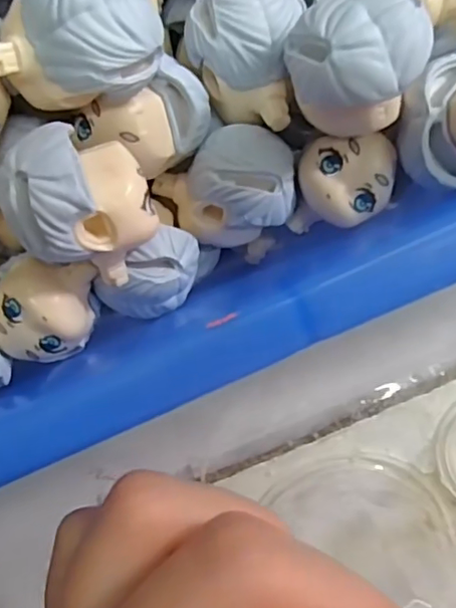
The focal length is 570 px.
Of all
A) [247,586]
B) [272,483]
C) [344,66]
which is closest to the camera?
[247,586]

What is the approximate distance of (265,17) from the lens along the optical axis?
4.25 inches

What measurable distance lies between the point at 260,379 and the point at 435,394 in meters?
0.048

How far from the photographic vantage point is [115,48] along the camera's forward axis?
89 millimetres

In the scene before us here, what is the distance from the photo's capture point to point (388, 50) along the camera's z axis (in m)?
0.094

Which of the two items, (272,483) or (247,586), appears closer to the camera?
(247,586)

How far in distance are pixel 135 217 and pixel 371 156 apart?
4.9 centimetres

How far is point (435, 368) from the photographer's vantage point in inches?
6.67

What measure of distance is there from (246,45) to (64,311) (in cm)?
6.1

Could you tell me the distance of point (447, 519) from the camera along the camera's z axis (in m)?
0.166

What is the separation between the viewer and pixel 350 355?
16.5cm

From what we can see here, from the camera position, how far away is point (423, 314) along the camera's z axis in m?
0.167

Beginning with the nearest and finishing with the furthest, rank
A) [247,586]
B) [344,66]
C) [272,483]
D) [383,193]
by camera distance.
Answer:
[247,586] < [344,66] < [383,193] < [272,483]

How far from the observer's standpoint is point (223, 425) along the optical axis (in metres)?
0.165

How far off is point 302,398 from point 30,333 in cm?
8.7

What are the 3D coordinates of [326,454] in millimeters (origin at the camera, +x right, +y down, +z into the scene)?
(27, 42, 160)

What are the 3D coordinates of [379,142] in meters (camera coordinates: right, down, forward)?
(0.029, -0.031, 0.113)

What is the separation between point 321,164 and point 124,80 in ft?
0.138

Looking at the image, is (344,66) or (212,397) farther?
(212,397)

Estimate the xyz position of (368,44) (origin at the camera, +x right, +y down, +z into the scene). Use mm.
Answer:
(22, -42, 93)

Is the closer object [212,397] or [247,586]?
[247,586]

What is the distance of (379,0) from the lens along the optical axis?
94 mm
